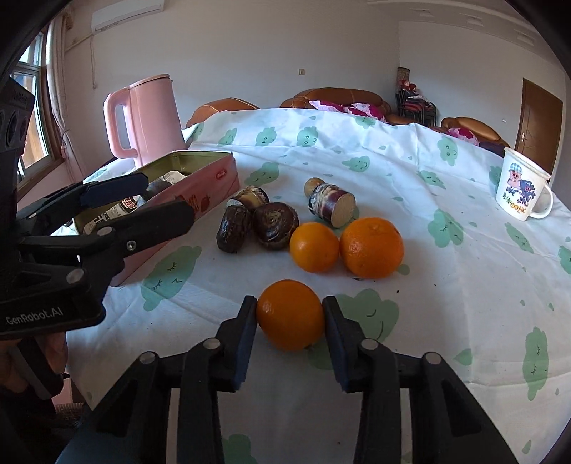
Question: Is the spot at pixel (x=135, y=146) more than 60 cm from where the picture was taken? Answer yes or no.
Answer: no

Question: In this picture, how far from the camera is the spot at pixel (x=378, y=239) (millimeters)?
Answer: Estimated at 135 mm.

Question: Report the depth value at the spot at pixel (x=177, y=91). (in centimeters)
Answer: Roughly 167 cm.

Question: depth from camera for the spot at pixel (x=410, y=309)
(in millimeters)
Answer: About 126 mm from the camera.

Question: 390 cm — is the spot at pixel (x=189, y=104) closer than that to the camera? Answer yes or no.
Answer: yes

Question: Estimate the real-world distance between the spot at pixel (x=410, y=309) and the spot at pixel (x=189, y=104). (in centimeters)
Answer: That's roughly 258 cm.

